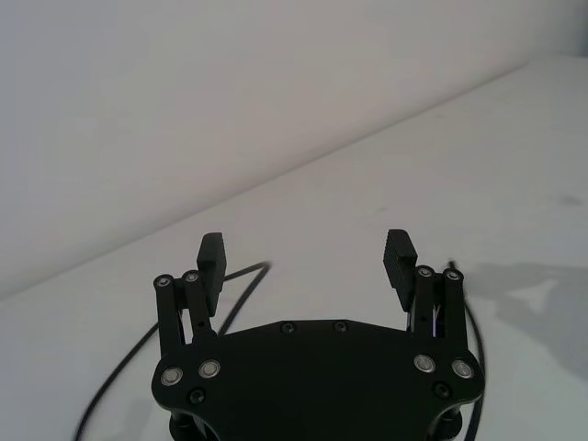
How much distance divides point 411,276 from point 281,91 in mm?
447

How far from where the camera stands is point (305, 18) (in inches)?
20.71

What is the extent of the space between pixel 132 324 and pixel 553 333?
41.8 cm

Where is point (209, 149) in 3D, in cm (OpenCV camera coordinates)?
(-12.1, -10.5, 52.0)

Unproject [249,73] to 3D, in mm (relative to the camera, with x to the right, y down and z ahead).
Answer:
(-61, -209, 507)

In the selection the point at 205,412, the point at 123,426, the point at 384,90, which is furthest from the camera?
the point at 384,90

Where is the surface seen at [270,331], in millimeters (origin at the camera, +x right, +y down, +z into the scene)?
(-8, 37, 122)

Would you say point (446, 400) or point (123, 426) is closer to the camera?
point (446, 400)

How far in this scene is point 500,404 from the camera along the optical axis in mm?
250

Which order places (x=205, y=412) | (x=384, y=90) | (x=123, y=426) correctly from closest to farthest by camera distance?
(x=205, y=412) → (x=123, y=426) → (x=384, y=90)

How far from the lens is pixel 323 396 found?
104mm

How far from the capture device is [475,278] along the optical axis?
0.339 metres

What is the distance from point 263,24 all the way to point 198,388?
19.86 inches

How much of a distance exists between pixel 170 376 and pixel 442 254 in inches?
12.98

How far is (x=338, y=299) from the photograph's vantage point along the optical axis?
366mm

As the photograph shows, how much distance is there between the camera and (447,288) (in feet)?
0.492

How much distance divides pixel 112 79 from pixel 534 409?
0.511 metres

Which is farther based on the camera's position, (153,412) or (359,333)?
(153,412)

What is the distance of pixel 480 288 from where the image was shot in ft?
1.079

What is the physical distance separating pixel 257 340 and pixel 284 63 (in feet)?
1.620

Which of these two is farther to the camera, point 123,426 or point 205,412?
point 123,426

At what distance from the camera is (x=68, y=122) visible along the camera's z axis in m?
0.425

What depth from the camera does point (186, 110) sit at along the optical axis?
0.479 m
